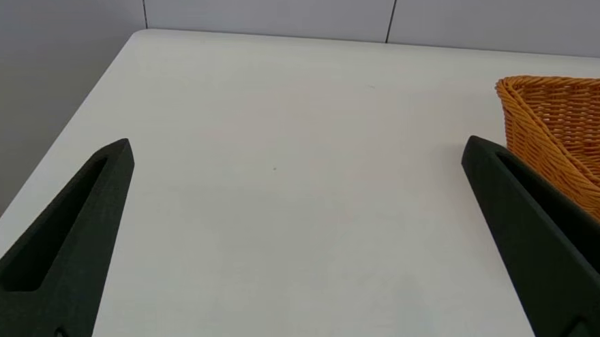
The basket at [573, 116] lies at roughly 504 millimetres from the camera.
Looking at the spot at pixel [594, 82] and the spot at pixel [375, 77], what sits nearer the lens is the spot at pixel [594, 82].
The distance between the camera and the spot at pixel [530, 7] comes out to 708 millimetres.
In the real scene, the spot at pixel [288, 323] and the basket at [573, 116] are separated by 397 millimetres, point to point.
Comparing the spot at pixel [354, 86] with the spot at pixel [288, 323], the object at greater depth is the spot at pixel [354, 86].
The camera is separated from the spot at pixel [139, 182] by 421 millimetres.
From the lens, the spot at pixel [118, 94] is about 536 millimetres away.
